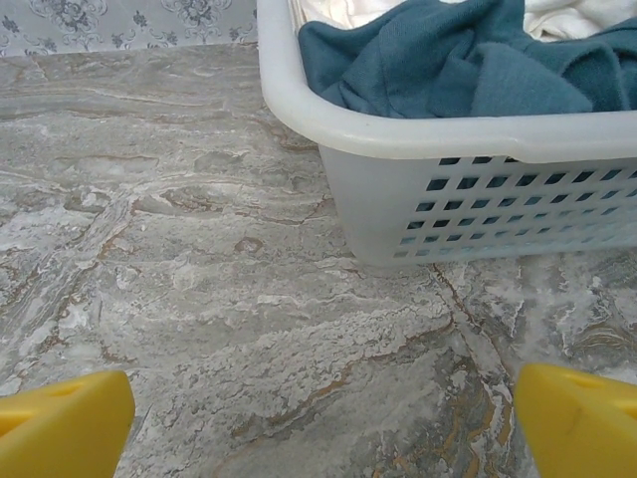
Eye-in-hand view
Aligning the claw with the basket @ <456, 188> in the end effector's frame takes 1.8 in right and 1.3 in up.
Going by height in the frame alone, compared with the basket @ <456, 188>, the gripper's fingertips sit lower.
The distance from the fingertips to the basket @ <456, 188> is 3.0 in.
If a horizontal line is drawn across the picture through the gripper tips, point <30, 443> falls below it.
